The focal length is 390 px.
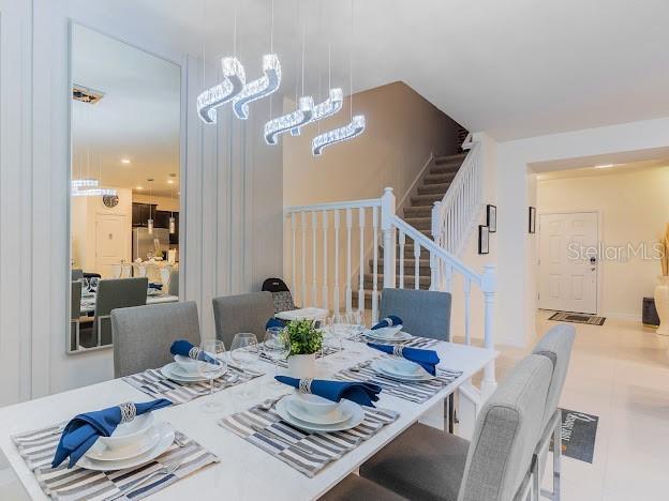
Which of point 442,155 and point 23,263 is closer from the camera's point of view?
point 23,263

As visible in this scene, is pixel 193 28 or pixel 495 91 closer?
pixel 193 28

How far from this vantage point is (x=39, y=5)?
2100mm

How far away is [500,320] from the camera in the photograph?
529 centimetres

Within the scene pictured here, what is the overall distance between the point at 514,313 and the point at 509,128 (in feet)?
7.70

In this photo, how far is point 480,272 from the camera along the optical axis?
4.97m

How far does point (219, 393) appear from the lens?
4.17 feet

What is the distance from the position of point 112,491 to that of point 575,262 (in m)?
8.21

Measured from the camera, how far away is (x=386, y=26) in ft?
8.28

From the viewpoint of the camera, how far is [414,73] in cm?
321

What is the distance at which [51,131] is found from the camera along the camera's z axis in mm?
2154

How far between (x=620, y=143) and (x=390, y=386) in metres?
4.59

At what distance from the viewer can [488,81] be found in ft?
11.0

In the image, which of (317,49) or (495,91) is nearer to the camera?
(317,49)

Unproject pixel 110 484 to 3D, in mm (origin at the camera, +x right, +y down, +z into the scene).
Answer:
(-455, 477, 795)

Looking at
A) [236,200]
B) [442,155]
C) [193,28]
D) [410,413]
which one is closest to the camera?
[410,413]

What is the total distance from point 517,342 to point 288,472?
4989 mm

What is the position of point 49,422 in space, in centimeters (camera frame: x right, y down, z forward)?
(-78, 47, 107)

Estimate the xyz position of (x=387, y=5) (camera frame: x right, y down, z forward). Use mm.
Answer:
(315, -1456, 2320)

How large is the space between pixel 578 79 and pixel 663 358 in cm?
337

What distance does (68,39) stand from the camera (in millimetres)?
2209

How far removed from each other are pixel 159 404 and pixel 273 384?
40cm

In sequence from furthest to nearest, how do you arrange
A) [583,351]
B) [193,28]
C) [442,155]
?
1. [442,155]
2. [583,351]
3. [193,28]
